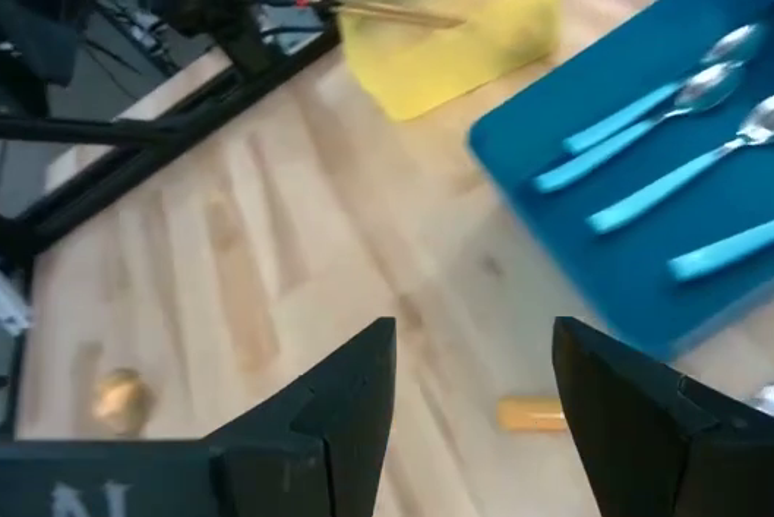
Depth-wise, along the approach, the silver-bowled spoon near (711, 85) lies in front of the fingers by 25 centimetres.
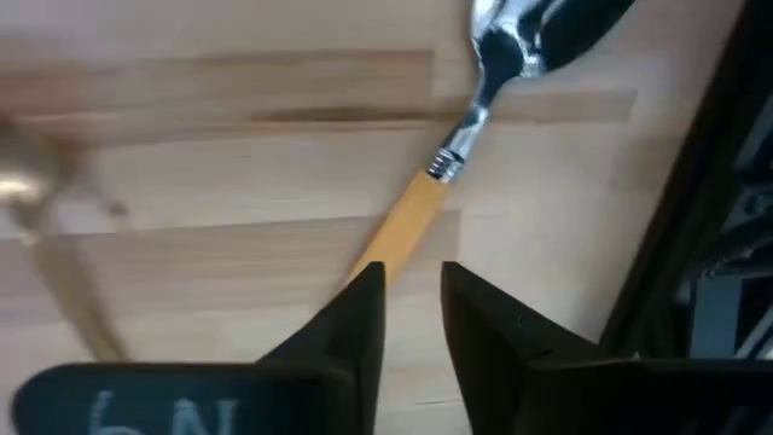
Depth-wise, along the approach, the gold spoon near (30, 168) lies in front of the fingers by 2 centimetres.
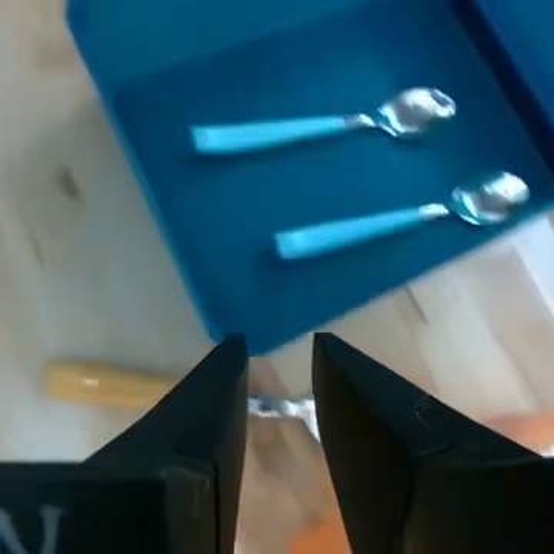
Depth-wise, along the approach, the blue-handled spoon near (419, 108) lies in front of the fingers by 21 centimetres.
